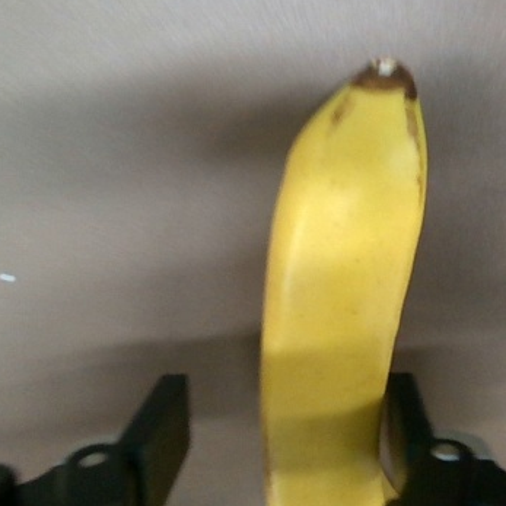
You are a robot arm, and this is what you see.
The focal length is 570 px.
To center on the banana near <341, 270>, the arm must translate right.
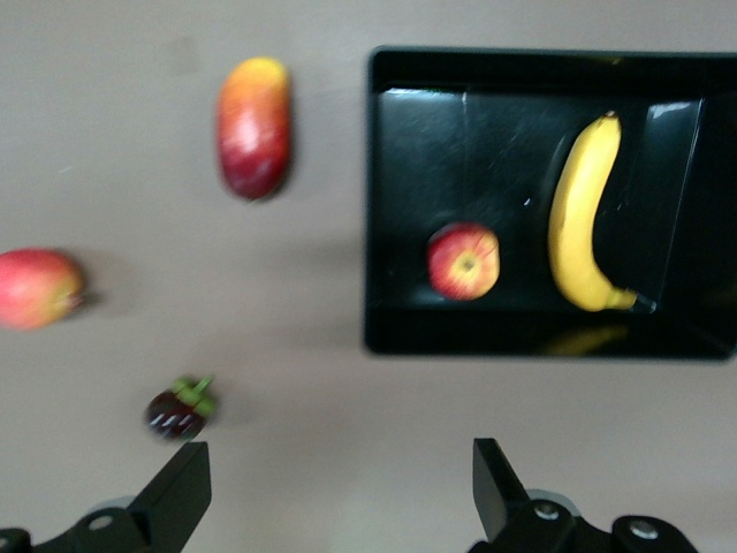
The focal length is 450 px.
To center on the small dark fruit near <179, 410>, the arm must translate left.
